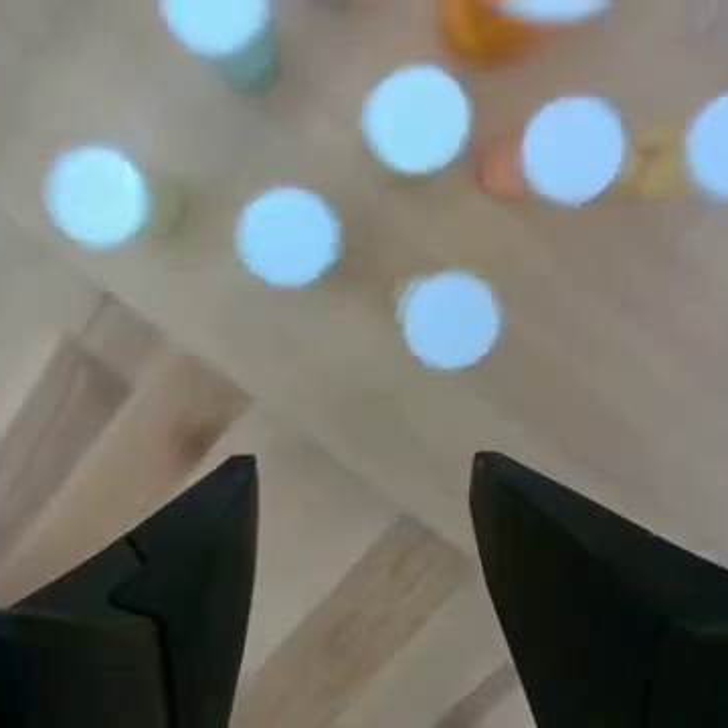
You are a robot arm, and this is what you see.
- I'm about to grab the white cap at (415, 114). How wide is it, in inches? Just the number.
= 1.1
